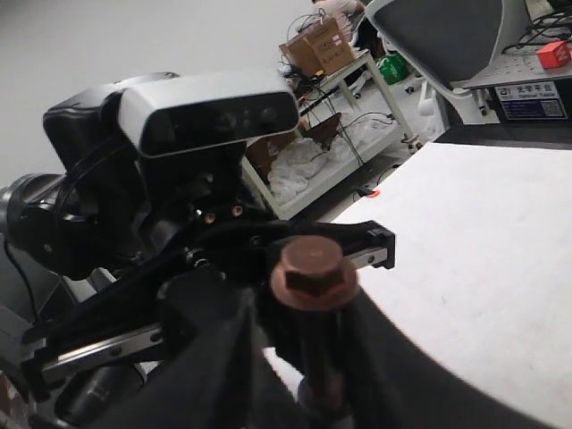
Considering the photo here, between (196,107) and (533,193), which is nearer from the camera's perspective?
(196,107)

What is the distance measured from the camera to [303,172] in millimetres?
2180

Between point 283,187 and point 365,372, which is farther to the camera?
point 283,187

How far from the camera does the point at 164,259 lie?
18.9 cm

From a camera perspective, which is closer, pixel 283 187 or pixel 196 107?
pixel 196 107

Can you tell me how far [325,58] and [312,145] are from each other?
434mm

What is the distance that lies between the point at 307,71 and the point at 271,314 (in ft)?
6.955

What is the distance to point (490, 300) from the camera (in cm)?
44.3

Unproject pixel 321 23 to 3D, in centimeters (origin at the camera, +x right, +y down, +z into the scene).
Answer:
(15.7, -82.1, 208.8)

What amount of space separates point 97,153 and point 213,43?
131.38 inches

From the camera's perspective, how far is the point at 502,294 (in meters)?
0.441

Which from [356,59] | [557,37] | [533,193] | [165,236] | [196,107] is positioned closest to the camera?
[196,107]

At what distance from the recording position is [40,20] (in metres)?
2.943

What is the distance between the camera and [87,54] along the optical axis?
306.4 centimetres

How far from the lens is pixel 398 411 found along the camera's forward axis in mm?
66

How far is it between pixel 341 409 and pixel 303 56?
2.188 metres

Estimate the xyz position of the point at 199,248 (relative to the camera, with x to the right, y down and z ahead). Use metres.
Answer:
(-0.040, 0.024, 0.197)

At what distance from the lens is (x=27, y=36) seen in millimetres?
2932

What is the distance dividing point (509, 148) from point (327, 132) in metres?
1.708

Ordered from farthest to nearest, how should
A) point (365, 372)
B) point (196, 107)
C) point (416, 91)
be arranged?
point (416, 91), point (196, 107), point (365, 372)

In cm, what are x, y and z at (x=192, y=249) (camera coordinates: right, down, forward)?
(-4.3, 2.5, 19.7)

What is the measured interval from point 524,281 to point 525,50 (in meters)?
0.522

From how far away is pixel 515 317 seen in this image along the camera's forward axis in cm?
41.1
